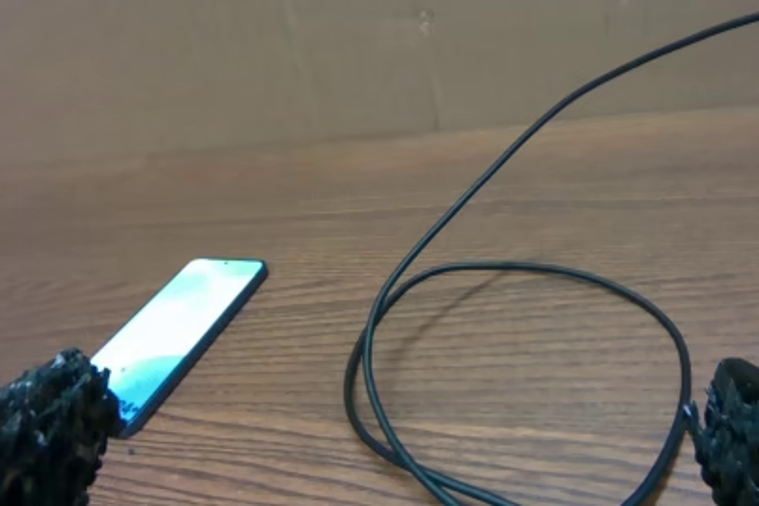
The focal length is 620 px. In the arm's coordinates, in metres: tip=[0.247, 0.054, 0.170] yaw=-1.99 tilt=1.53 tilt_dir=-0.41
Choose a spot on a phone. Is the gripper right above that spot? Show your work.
Phone: at (151, 352)
Where the gripper would land: below the image
Error right in the image: about -0.210 m
Error up in the image: about 0.227 m
Image right, in the arm's axes = (cos(yaw), sin(yaw)) = (cos(-1.99), sin(-1.99)) = (-0.407, -0.913)
Image up, in the arm's axes = (-sin(yaw), cos(yaw)) = (0.913, -0.407)
Move = error right * image right + error up * image up = -0.210 * (-0.407, -0.913) + 0.227 * (0.913, -0.407) = (0.293, 0.099) m
New position = tip + move = (0.247, 0.054) + (0.293, 0.099) = (0.540, 0.153) m
Length of the move = sqrt(0.293^2 + 0.099^2) = 0.309 m
Lined up (within 0.02 m)? 0.309 >= 0.02, so no
